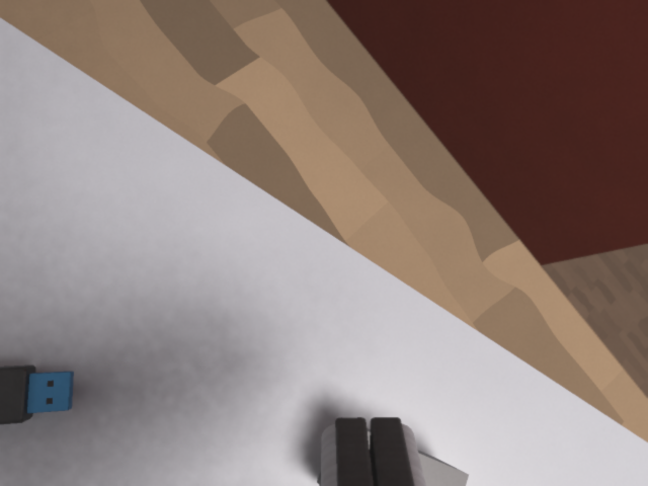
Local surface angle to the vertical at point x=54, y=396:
90 degrees
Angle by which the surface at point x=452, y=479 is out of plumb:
90 degrees
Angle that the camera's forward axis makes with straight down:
18 degrees
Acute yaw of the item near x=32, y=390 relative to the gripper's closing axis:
2 degrees
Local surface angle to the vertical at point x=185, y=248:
90 degrees
